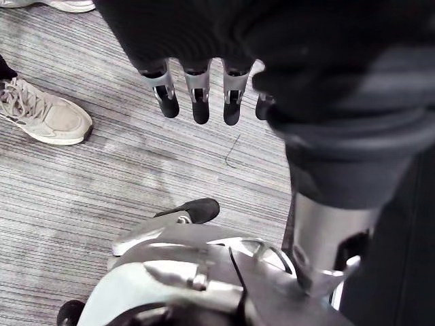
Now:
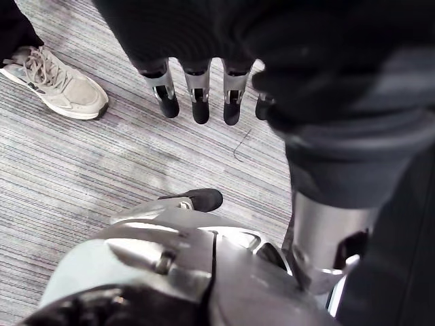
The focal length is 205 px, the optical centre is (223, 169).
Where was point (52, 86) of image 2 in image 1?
[32, 116]
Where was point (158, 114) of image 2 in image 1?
[145, 130]
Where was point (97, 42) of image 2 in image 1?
[73, 62]
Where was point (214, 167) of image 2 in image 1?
[207, 176]
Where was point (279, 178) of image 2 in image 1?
[272, 179]
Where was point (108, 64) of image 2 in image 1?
[87, 85]
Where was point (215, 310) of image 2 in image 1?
moved
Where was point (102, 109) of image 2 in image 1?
[87, 132]
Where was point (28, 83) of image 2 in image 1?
[6, 116]
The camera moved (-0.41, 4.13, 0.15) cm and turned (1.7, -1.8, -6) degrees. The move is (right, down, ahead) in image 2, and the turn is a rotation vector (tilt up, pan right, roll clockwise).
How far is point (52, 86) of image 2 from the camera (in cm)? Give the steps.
In image 1: (32, 116)
Lens distortion: small
With the camera's turn undone = (32, 116) rotated by (-1.7, 1.8, 6) degrees = (51, 105)
Disparity in y = 105 - 86 = 19 px
Pixels from centre = 105 - 169 = -64 px
Depth = (focal length · move down - pixels from centre · move ahead) / disparity = (205 · 4.13 - (-64) · 0.15) / 19 = (846.65 - (-9.6)) / 19 = 856.25 / 19 = 45.1 cm
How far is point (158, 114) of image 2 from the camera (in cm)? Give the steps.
In image 1: (145, 130)
Lens distortion: small
With the camera's turn undone = (145, 130) rotated by (-1.7, 1.8, 6) degrees = (157, 129)
Disparity in y = 129 - 114 = 15 px
Pixels from centre = 129 - 169 = -40 px
Depth = (focal length · move down - pixels from centre · move ahead) / disparity = (205 · 4.13 - (-40) · 0.15) / 15 = (846.65 - (-6)) / 15 = 852.65 / 15 = 56.8 cm
